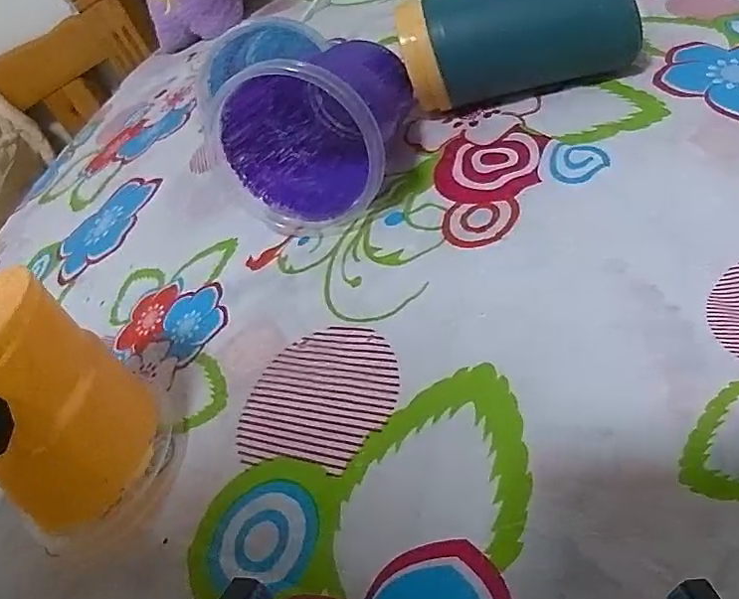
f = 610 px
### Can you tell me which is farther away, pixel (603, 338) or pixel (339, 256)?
Pixel (339, 256)

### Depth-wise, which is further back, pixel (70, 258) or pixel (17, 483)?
Pixel (70, 258)

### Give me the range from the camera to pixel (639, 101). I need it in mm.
Roughly 251 mm

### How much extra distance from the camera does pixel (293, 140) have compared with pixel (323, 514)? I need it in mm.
Roughly 122 mm

